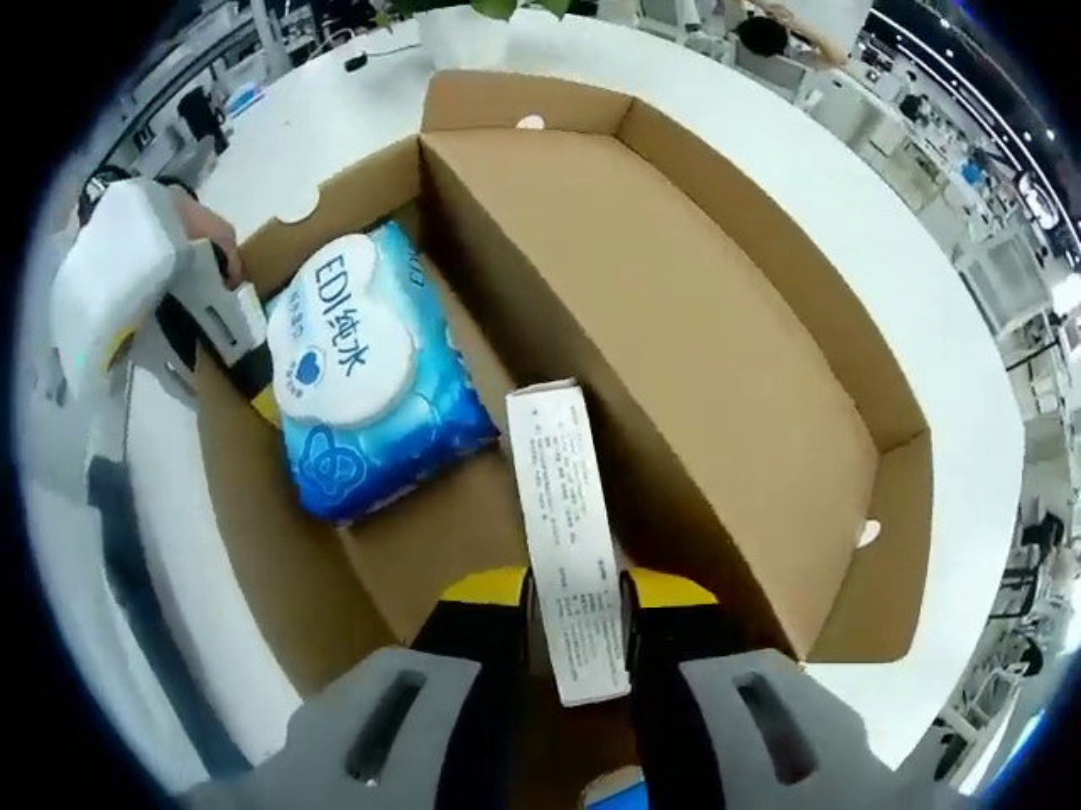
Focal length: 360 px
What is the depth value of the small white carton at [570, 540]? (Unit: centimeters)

I'd say 11.3 cm.

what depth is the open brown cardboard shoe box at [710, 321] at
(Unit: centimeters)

It's roughly 13.1 cm from the lens.

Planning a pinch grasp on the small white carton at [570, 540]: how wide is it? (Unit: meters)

Looks like 0.029 m.

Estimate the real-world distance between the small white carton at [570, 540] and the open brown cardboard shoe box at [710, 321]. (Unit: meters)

Straight line: 0.099 m.

